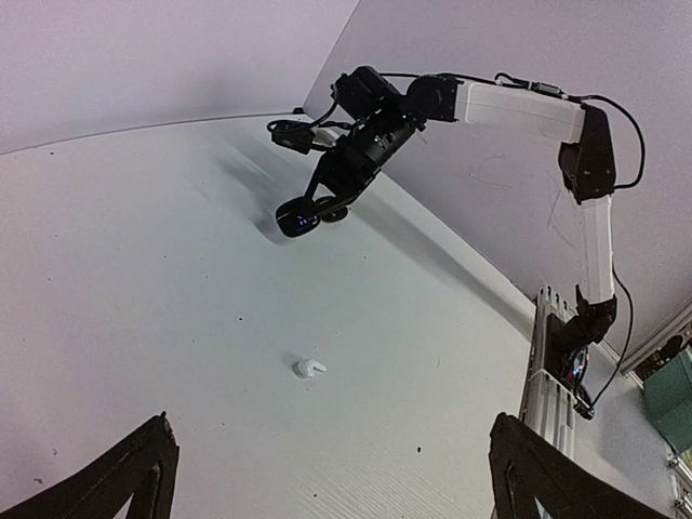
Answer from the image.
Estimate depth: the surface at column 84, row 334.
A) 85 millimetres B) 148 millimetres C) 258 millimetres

C

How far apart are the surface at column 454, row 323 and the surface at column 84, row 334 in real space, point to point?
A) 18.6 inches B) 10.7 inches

A

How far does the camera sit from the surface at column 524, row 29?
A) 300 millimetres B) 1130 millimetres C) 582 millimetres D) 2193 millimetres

C

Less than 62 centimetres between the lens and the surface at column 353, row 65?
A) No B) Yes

A

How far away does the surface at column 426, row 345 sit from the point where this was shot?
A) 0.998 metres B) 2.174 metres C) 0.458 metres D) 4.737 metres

C

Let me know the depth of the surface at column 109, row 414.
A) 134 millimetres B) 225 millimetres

B

